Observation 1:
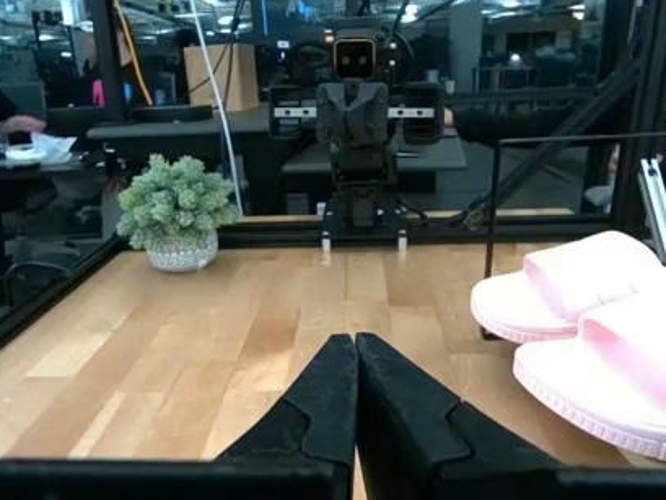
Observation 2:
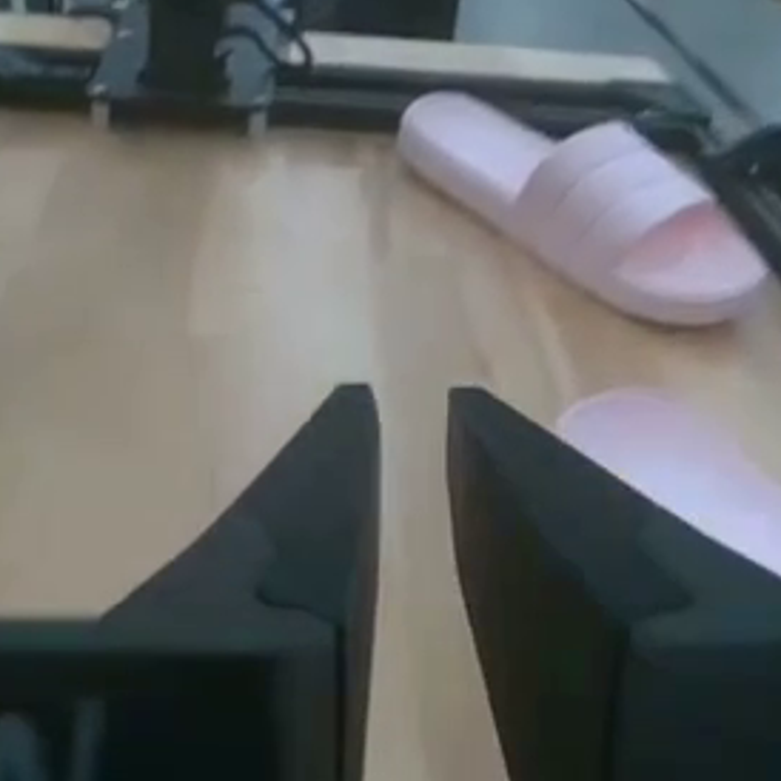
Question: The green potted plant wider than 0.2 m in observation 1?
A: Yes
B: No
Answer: B

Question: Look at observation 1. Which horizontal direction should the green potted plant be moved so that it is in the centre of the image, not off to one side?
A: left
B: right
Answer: B

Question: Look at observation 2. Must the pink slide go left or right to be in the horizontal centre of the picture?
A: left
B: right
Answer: A

